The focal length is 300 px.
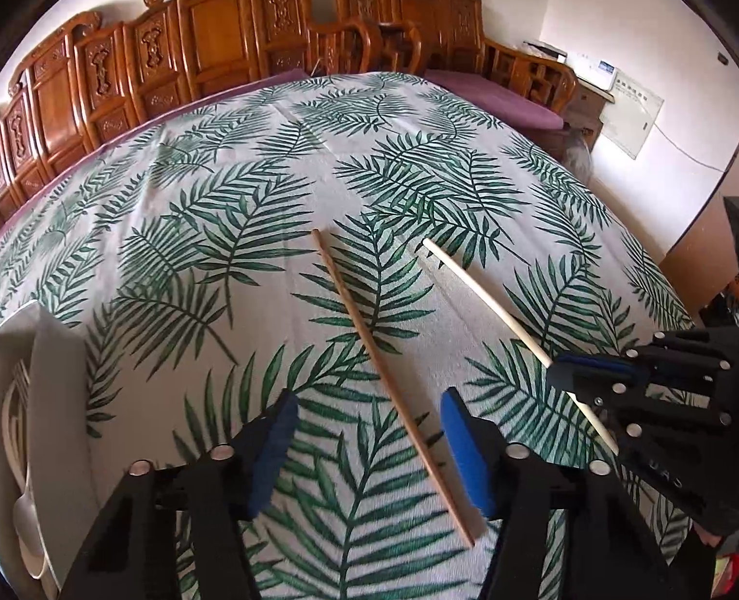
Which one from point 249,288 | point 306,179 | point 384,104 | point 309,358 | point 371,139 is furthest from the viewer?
point 384,104

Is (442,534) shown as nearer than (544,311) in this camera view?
Yes

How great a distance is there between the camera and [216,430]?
125mm

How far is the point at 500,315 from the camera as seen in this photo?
0.560ft

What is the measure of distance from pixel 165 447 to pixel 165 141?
1.346 ft

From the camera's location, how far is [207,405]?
0.131 meters

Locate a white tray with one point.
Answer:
(56, 377)

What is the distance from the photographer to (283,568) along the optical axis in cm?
8.9

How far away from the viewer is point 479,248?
7.98 inches

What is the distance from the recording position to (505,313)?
0.555ft

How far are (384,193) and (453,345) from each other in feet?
0.454

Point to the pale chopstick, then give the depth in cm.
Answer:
[487, 299], 17.5 cm

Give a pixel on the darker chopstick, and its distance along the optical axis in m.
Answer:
(389,377), 0.145 m

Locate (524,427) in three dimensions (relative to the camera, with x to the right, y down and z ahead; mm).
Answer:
(83, 67, 132)

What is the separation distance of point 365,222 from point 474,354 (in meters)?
0.118

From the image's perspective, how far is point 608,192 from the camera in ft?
3.838

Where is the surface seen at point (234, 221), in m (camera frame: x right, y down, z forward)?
(-0.103, -0.061, 0.208)

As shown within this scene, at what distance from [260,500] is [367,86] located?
0.553 meters

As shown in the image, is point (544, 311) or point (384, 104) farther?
point (384, 104)

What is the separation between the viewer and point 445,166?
265 mm

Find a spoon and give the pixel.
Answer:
(26, 517)
